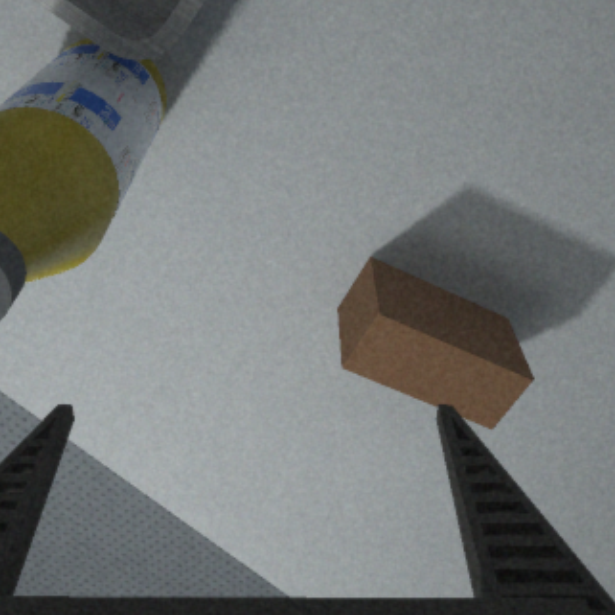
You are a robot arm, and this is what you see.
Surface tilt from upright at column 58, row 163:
24 deg
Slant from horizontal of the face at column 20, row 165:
66 deg
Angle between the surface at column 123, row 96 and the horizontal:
90 deg
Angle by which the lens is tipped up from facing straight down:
33 deg
